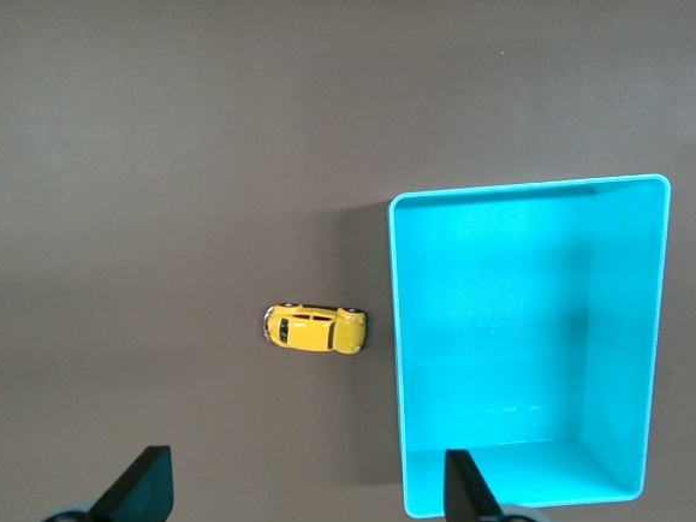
<question>what length is the car at (307, 327)
1. 61 millimetres
2. 108 millimetres</question>
<answer>2</answer>
<question>The car at (307, 327) — how wide is it in reality?
1. 24 millimetres
2. 48 millimetres</question>
<answer>2</answer>
<question>Give the depth of the teal bin at (528, 283) relative to the camera.
1. 792 millimetres
2. 512 millimetres</question>
<answer>2</answer>
<question>What's the range from the camera to the car at (307, 327)?
1. 480 millimetres
2. 722 millimetres</question>
<answer>1</answer>
